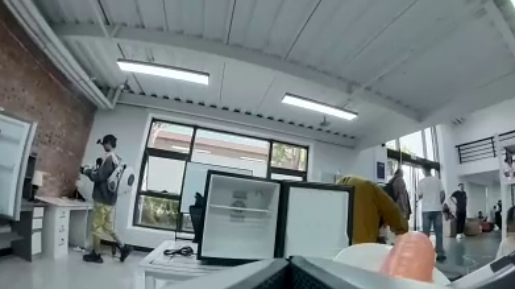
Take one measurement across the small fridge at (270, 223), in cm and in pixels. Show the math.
Real span: about 86.3 cm
Edges: (204, 215), (351, 233)
Apparent span = sqrt((351 - 204)^2 + (233 - 215)^2) = 148 px
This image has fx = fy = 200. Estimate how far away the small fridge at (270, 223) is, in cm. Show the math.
Distance from the camera = focal length * real span / apparent span = 200 * 86.3 / 148 = 116.6 cm
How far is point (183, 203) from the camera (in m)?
3.513
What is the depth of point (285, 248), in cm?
98.8
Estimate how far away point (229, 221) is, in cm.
116.7
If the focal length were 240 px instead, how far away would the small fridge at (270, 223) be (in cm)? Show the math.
Distance from the camera = focal length * real span / apparent span = 240 * 86.3 / 148 = 139.9 cm
